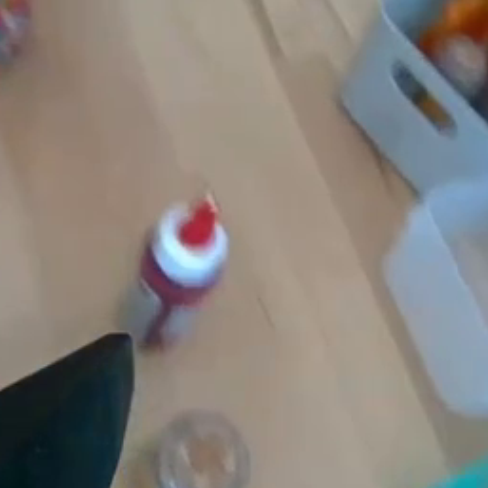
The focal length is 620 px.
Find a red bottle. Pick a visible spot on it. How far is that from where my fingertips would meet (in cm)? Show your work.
Where the fingertips would meet: pixel (332, 362), depth: about 10.9 cm
Red bottle: pixel (188, 244), depth: about 24.0 cm
Ahead = object depth - fingertip depth = 24.0 - 10.9 = 13.1 cm
Right of the fingertips: about -4.3 cm
Down from the fingertips: about -2.4 cm
Straight-line distance = sqrt(ahead^2 + right^2 + down^2) = sqrt(13.1^2 + (-4.3)^2 + (-2.4)^2) = 14.0 cm
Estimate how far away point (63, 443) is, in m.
0.079
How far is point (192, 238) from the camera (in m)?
0.239
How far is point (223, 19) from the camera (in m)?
0.444
